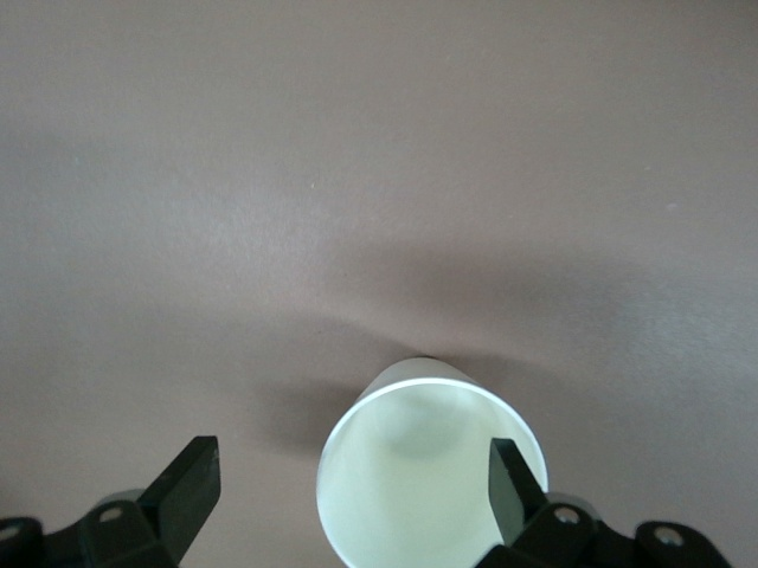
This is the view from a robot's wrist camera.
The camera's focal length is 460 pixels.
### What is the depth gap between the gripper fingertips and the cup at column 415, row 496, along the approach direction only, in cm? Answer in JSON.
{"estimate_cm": 3.7}

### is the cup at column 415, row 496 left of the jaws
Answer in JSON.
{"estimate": false}

